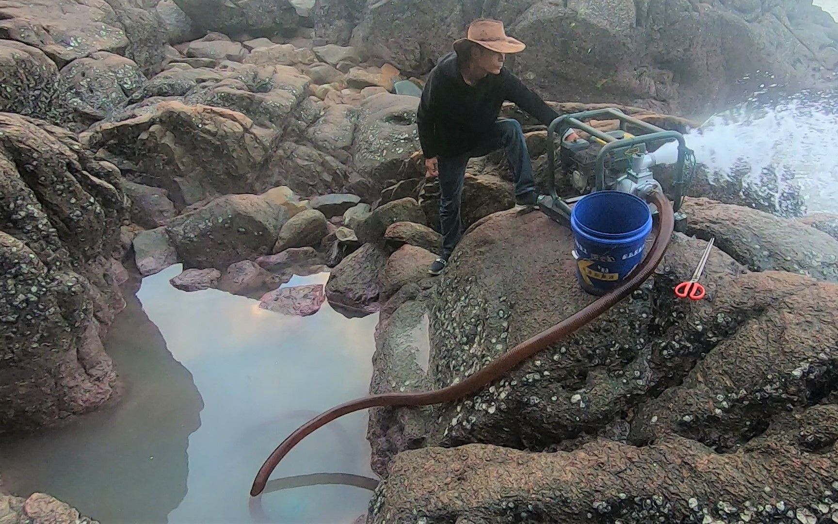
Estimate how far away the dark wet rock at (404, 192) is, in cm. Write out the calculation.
Edge pixels: (380, 204), (423, 178)
True size parallel to the image plane ≈ 46.6 cm
Size in pixels = √((423 - 380)² + (204 - 178)²) = 50 px
Focal length ≈ 590 px
Distance = focal length · true size / size in pixels = 590 · 46.6 / 50 = 549.9 cm
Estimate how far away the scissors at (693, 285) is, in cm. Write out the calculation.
Edge pixels: (714, 238), (674, 293)
True size parallel to the image plane ≈ 28.2 cm
Size in pixels = √((714 - 674)² + (293 - 238)²) = 68 px
Distance = focal length · true size / size in pixels = 590 · 28.2 / 68 = 244.7 cm
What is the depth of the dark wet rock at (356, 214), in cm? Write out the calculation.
Edge pixels: (343, 225), (368, 203)
True size parallel to the image plane ≈ 34.5 cm
Size in pixels = √((368 - 343)² + (225 - 203)²) = 33 px
Distance = focal length · true size / size in pixels = 590 · 34.5 / 33 = 616.8 cm
